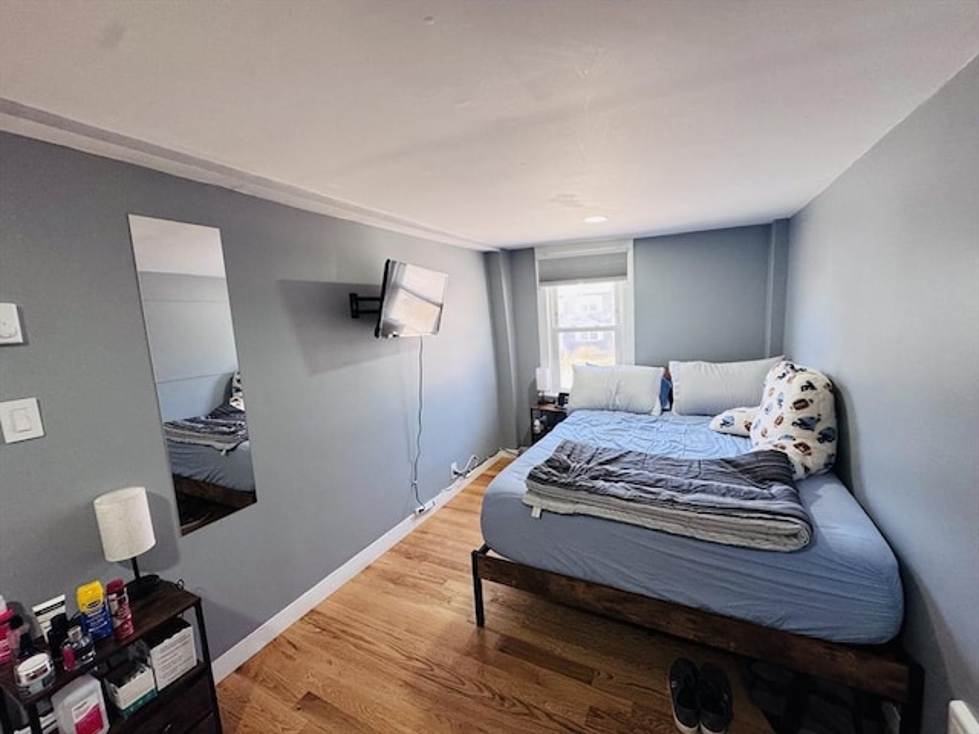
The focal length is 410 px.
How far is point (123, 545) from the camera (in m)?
1.31
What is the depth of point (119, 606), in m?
1.22
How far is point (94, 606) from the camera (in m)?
1.19
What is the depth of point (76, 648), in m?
1.12
